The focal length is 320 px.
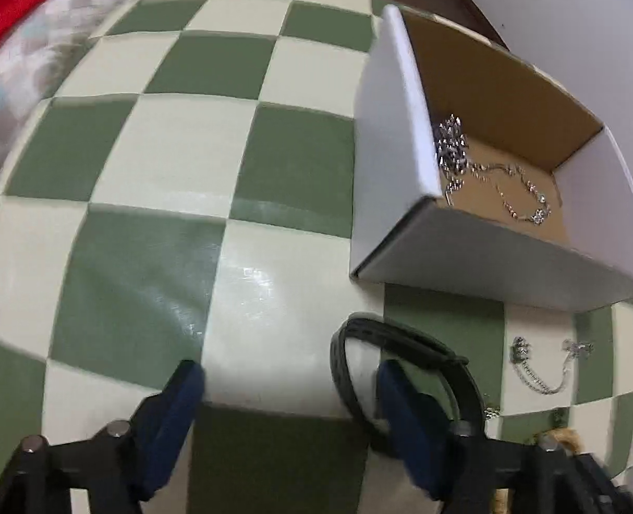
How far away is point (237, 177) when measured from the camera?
14.6 cm

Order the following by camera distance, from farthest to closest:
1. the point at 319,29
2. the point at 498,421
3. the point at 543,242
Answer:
the point at 319,29
the point at 498,421
the point at 543,242

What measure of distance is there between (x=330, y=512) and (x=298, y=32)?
29.3 centimetres

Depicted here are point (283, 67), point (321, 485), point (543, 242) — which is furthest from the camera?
point (283, 67)

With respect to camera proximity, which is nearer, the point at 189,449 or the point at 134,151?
the point at 189,449

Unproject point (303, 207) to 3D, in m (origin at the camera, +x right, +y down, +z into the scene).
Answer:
(-0.006, -0.023, 0.147)

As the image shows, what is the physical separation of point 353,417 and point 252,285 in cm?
6.9

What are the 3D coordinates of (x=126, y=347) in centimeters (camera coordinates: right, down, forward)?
(-7.7, 3.6, 11.1)

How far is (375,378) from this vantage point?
0.127 metres

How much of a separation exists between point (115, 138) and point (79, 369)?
0.397 feet

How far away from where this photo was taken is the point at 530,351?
0.147m

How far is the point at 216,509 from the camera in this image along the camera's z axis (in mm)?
95

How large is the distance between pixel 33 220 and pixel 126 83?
4.07 inches

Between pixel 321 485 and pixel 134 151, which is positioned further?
pixel 134 151

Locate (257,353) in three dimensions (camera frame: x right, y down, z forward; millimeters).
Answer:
(-23, 38, 121)

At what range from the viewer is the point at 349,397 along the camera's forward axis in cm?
11.9

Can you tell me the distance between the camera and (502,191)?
178mm

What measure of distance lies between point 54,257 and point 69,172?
0.162 ft

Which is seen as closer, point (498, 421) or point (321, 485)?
point (321, 485)

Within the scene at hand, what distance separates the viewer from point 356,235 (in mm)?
137

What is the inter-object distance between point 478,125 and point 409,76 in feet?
0.383

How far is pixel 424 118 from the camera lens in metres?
0.086

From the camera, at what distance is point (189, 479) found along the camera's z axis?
0.321 feet
